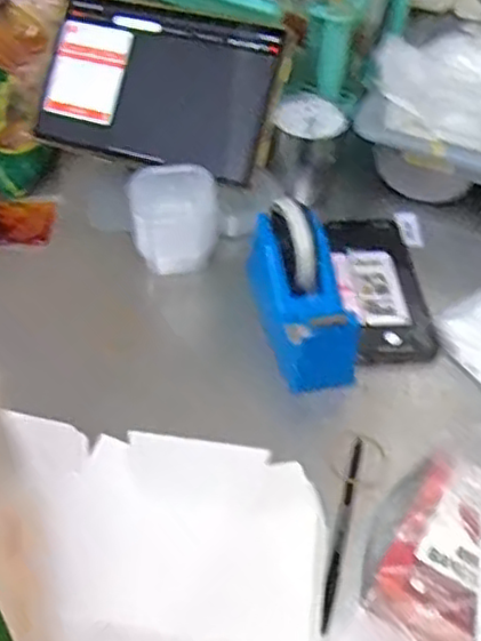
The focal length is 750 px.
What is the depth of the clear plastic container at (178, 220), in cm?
73.4
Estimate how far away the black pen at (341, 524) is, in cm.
55.2
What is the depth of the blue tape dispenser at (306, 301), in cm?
65.6
